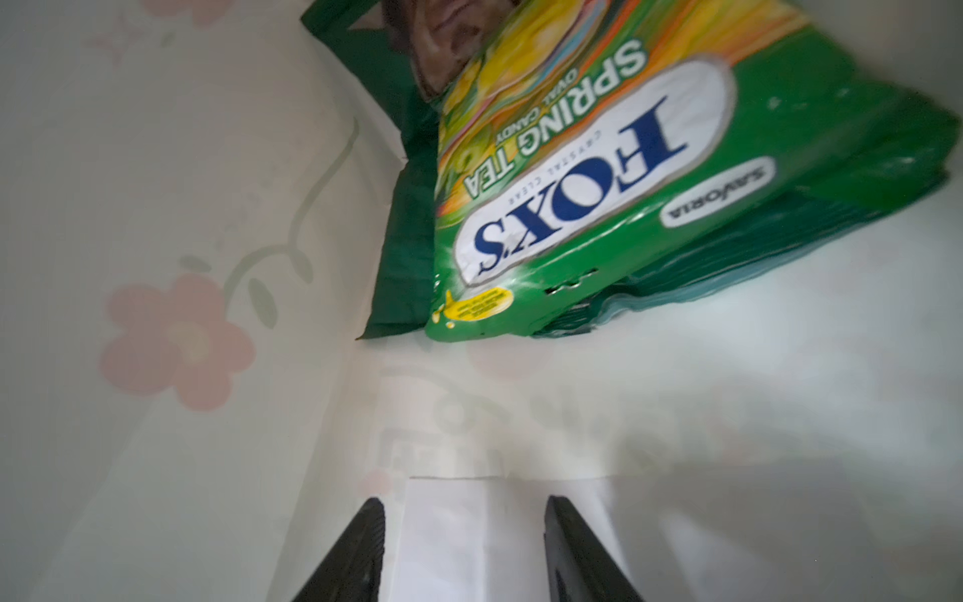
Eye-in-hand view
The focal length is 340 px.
* **fingers-to-dark green crisp bag at <407, 235> vertical offset, gripper frame:** Up: 4.3 centimetres.
* **the dark green crisp bag at <407, 235> lateral side vs the fingertips:** Left.
* **the dark green crisp bag at <407, 235> forward offset from the jaw tips along the tool axis:** 12.8 centimetres.
